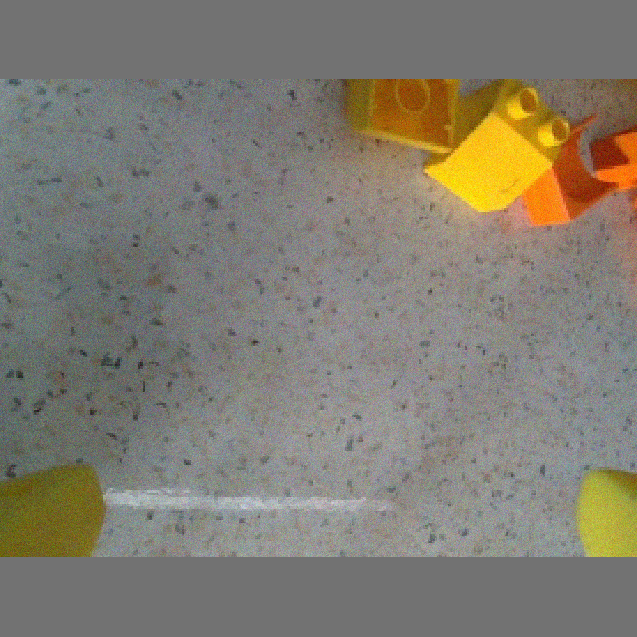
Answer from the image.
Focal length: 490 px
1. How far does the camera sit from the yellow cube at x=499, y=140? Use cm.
15.9
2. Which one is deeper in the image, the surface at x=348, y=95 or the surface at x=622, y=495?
surface at x=348, y=95
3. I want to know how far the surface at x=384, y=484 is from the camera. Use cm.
18.3
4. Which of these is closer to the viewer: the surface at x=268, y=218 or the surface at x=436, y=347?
surface at x=268, y=218
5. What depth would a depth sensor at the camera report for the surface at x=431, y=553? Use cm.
19.4
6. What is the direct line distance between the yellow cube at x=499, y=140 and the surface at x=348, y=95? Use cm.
5.3
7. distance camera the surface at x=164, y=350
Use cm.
14.9
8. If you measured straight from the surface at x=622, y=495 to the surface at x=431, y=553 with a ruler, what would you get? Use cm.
13.3
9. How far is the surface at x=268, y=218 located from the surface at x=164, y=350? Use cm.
5.3
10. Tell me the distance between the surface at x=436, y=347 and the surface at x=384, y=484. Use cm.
5.6
